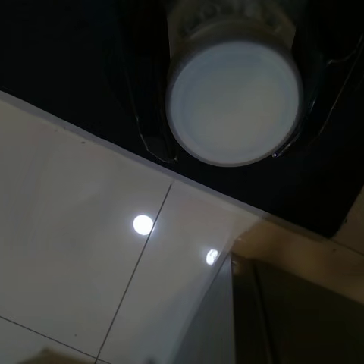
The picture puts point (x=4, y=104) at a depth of 0.778m.
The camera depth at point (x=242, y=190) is 0.767m.
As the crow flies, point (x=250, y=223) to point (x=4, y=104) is 0.696m.
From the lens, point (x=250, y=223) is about 0.788m away.
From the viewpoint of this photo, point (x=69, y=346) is 0.923m away.
